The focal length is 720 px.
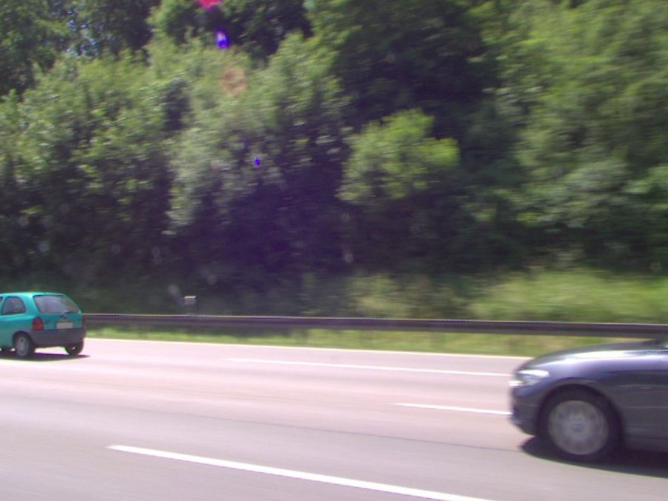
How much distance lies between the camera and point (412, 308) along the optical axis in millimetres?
22038

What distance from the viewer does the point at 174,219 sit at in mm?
27175

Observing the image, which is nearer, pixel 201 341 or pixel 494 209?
pixel 201 341

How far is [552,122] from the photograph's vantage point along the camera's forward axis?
83.9 feet

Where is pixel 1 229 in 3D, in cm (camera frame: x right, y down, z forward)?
(-1559, -95, 3307)

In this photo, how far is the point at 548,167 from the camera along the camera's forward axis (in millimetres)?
24198

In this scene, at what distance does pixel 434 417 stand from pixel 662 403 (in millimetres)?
2990

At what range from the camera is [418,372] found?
43.1 feet

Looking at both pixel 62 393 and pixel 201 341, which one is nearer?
pixel 62 393

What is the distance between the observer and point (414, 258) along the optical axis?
81.8 feet

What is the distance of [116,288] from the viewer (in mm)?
28909

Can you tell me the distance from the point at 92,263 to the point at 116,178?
165 inches

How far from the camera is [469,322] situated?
2105cm

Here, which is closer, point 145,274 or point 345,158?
point 345,158

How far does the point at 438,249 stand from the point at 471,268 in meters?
1.38

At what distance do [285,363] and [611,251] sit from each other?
11776 mm

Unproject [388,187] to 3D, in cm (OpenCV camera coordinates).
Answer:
(172, -194, 2375)

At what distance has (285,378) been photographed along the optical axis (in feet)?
39.9

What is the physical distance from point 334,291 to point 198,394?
14.3m

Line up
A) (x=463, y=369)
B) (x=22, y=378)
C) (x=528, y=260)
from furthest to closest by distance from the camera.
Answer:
(x=528, y=260) → (x=463, y=369) → (x=22, y=378)

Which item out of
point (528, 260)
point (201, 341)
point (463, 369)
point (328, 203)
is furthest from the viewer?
point (328, 203)

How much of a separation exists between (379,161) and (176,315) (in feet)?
26.9

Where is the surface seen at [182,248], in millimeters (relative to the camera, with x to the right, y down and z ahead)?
(-6212, -82, 29366)
